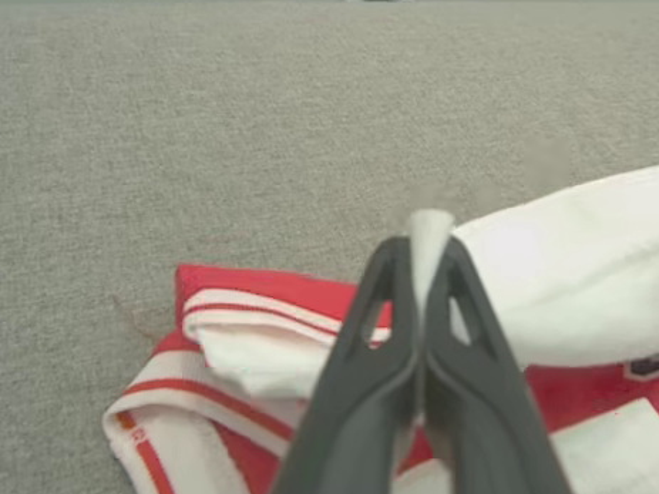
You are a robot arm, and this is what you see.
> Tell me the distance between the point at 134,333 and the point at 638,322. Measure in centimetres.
Roughly 14.3 centimetres
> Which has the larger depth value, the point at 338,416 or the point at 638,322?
The point at 638,322
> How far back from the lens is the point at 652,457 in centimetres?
Roughly 16.1 centimetres
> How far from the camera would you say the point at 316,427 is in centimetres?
Roughly 7.3 centimetres
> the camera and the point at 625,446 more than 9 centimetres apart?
Yes
